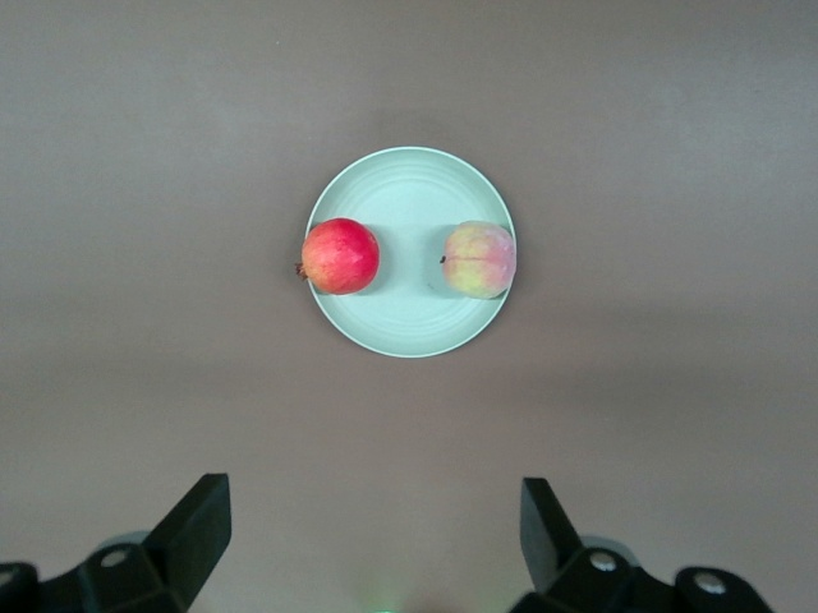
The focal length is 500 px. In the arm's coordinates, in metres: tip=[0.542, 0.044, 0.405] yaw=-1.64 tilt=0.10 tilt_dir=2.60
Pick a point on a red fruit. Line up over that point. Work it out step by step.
Red fruit: pixel (339, 249)
Spot straight below the gripper: (414, 289)
Offset right in the picture ~ -0.070 m
Offset up in the picture ~ 0.052 m
Picture right, in the arm's axes = (cos(yaw), sin(yaw)) = (cos(-1.64), sin(-1.64)) = (-0.069, -0.998)
Picture up, in the arm's axes = (-sin(yaw), cos(yaw)) = (0.998, -0.069)
Move = offset right * picture right + offset up * picture up = -0.070 * (-0.069, -0.998) + 0.052 * (0.998, -0.069) = (0.057, 0.066) m
New position = tip + move = (0.542, 0.044) + (0.057, 0.066) = (0.599, 0.110) m
Length of the move = sqrt(0.057**2 + 0.066**2) = 0.087 m
Lined up already (within 0.02 m)? 0.087 >= 0.02, so no
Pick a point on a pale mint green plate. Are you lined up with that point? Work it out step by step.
Pale mint green plate: pixel (410, 194)
Spot straight below the gripper: (414, 289)
Offset right in the picture ~ -0.003 m
Offset up in the picture ~ 0.104 m
Picture right, in the arm's axes = (cos(yaw), sin(yaw)) = (cos(-1.64), sin(-1.64)) = (-0.069, -0.998)
Picture up, in the arm's axes = (-sin(yaw), cos(yaw)) = (0.998, -0.069)
Move = offset right * picture right + offset up * picture up = -0.003 * (-0.069, -0.998) + 0.104 * (0.998, -0.069) = (0.104, -0.004) m
New position = tip + move = (0.542, 0.044) + (0.104, -0.004) = (0.646, 0.040) m
Length of the move = sqrt(0.104**2 + (-0.004)**2) = 0.104 m
Lined up (within 0.02 m)? 0.104 >= 0.02, so no
